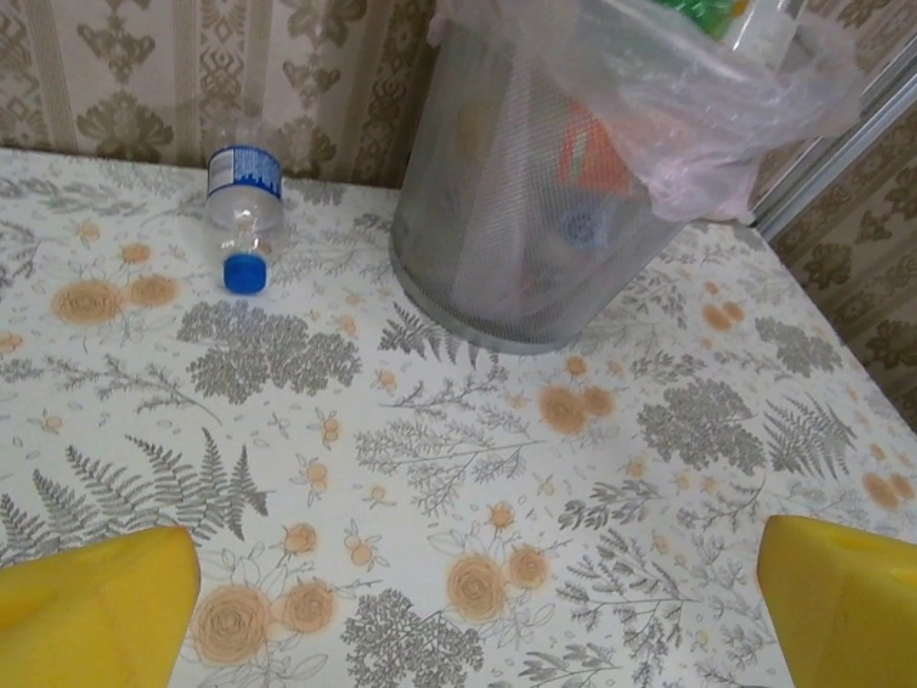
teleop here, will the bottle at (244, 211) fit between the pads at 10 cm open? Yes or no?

Yes.

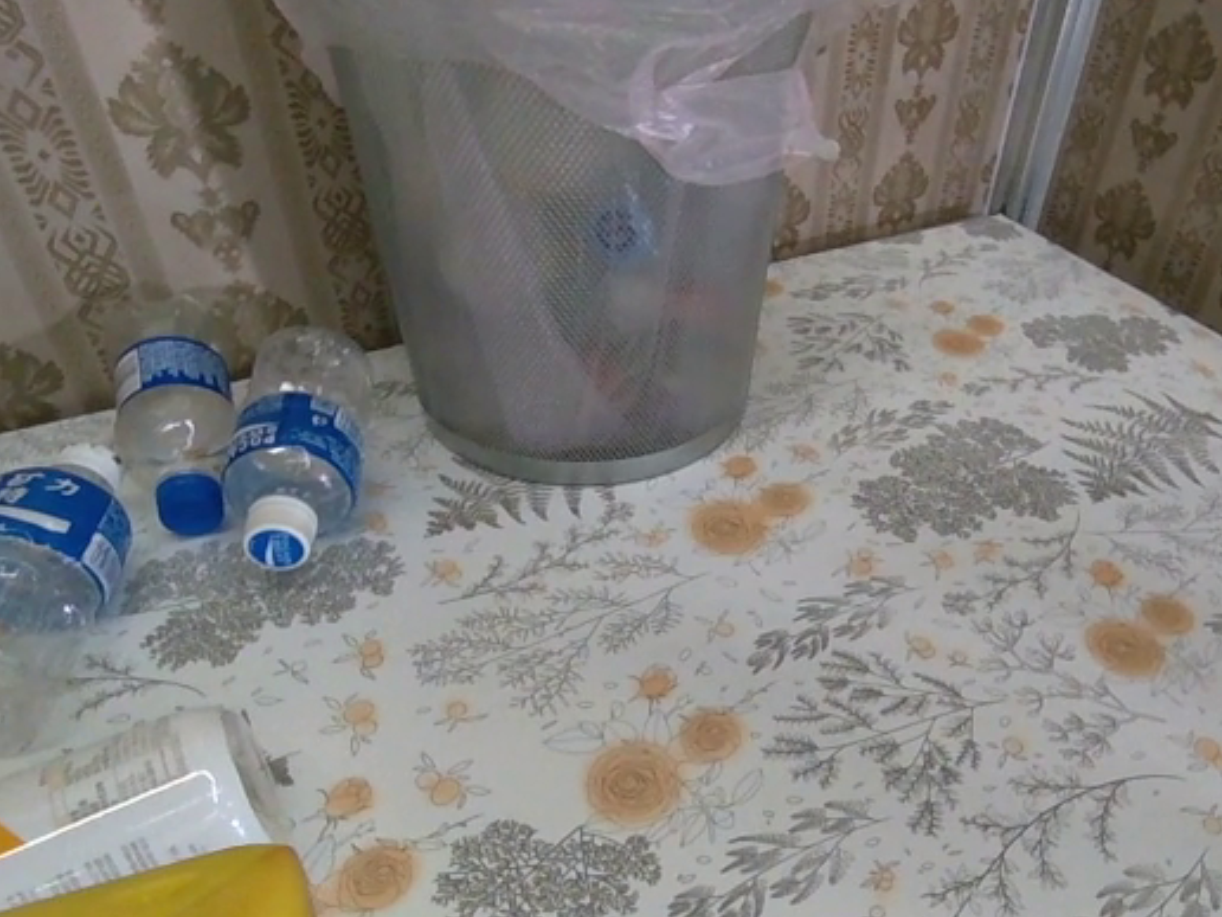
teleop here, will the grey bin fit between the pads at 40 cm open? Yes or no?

Yes.

